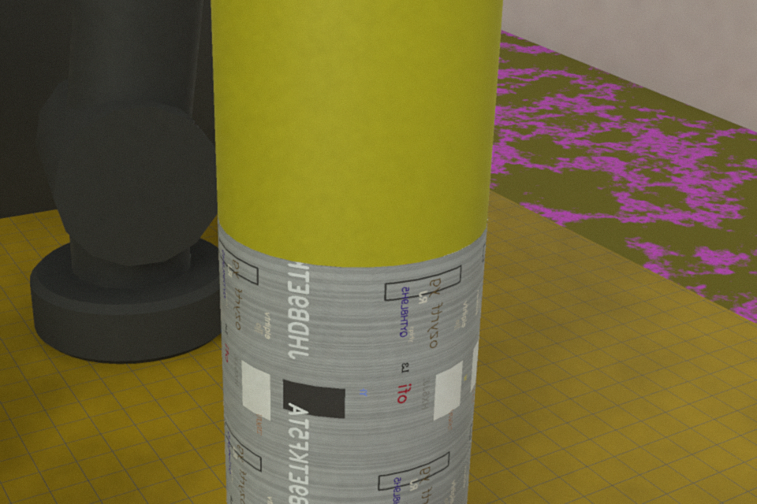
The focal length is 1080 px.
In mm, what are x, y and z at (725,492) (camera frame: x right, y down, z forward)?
(154, 107, 481)

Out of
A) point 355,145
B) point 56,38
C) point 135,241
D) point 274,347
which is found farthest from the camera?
point 56,38

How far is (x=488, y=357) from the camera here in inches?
23.25

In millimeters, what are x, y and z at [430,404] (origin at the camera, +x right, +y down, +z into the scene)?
(17, 48, 343)

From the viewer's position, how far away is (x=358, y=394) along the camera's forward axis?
1.090 feet

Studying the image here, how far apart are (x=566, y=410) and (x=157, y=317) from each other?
215 mm

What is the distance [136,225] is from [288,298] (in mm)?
247

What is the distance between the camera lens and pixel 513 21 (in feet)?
16.041

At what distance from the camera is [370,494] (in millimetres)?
347

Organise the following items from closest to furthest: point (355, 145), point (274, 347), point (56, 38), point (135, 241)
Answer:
point (355, 145) → point (274, 347) → point (135, 241) → point (56, 38)

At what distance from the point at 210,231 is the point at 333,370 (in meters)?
0.432

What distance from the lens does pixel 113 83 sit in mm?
535

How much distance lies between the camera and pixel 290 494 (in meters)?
0.351

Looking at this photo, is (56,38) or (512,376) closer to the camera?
(512,376)

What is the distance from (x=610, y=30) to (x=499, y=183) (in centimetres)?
149.4

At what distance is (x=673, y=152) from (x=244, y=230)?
3.177 meters

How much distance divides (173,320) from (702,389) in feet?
0.916

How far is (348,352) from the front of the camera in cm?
32.6

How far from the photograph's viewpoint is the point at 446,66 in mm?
300

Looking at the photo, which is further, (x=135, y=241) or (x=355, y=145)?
(x=135, y=241)

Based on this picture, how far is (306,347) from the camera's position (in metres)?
0.328

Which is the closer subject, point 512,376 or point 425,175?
point 425,175

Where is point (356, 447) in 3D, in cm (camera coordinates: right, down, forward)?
(-0.7, 6.2, 34.0)
